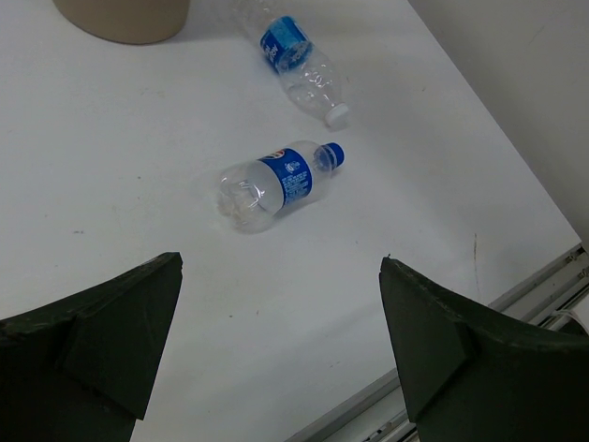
> Okay, the spot at pixel [407, 50] versus the spot at pixel [283, 312]: which one's closer to the camera?
The spot at pixel [283, 312]
> distance from camera to the spot at pixel [213, 153]?
~0.411 m
> Could you estimate how far the spot at pixel [460, 51] is from the camera?
~0.729 m
> What is the true 3D distance from the spot at pixel [532, 81] to the spot at pixel [407, 50]?
~0.223 m
> Assess if the spot at pixel [118, 52] is at a larger distance from the camera than the spot at pixel [532, 81]. (Y/N)
N
> camera to the spot at pixel [271, 170] distance pls
~0.363 m
> Give an estimate of the distance between the spot at pixel [460, 51] and the spot at pixel [118, 52].
~0.632 m
